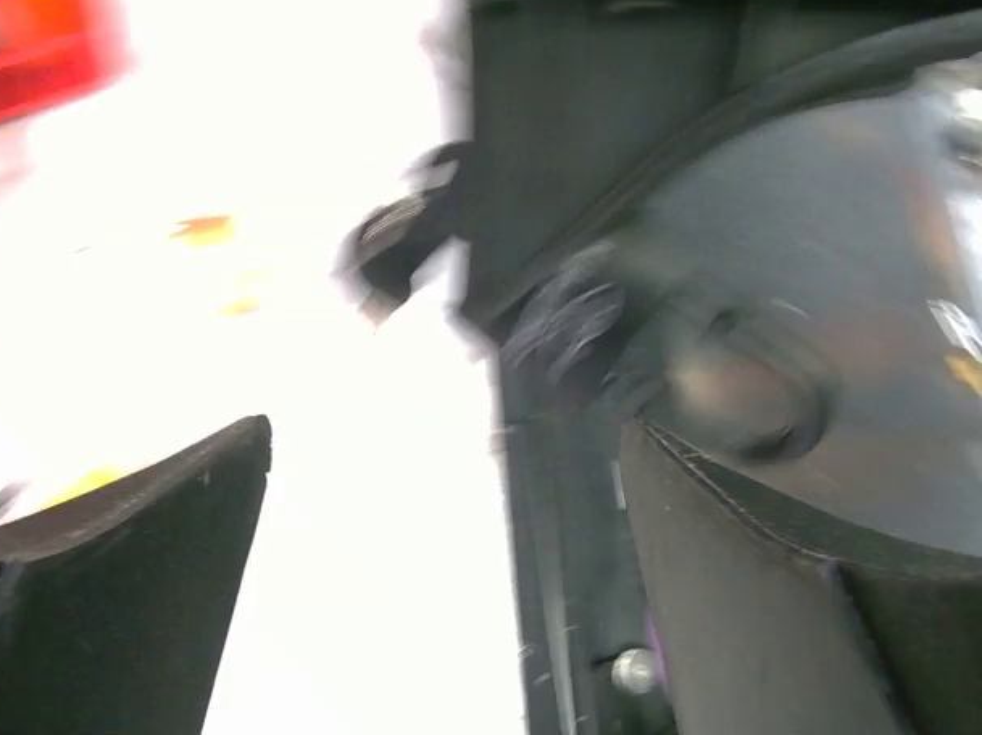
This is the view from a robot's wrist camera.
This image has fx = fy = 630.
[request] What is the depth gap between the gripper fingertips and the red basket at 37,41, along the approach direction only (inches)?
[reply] 10.6 inches from the fingertips.
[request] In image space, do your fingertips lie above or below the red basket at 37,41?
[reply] The fingertips appear below the red basket at 37,41 in the image.
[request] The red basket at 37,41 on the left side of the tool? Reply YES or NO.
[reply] YES
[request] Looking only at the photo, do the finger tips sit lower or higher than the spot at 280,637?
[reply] The finger tips are higher in the photo.
